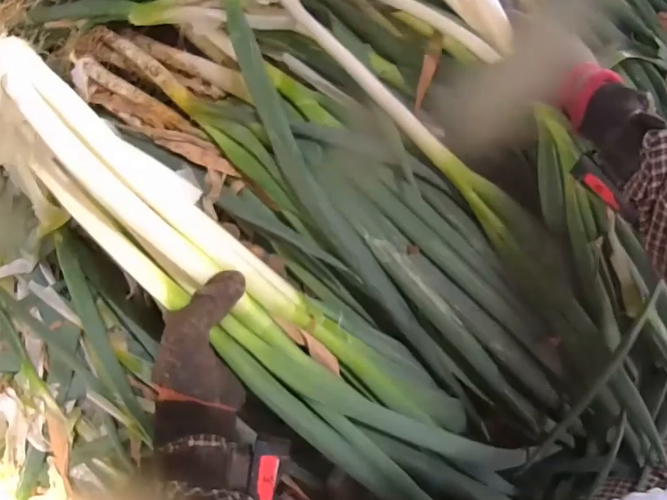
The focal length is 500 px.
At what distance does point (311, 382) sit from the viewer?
0.386 meters

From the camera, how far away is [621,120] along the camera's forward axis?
0.325 metres

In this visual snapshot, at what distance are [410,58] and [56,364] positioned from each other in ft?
1.900

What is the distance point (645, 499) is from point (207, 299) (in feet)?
0.968

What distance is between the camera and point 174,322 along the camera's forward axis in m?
0.356

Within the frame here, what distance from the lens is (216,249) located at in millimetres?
369

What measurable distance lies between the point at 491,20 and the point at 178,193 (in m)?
0.315

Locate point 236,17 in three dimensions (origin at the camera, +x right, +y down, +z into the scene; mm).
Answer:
(-100, -239, 467)

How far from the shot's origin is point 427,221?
48.0 cm

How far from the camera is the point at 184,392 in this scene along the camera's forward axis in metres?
0.342

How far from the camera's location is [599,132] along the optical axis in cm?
33.9

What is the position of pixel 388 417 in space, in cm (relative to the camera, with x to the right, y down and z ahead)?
(4.7, 14.1, 40.6)

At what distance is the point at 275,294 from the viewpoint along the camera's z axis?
386 mm

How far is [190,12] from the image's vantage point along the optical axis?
0.525 meters

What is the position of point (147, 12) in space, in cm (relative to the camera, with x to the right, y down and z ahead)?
(-22.4, -29.2, 53.0)
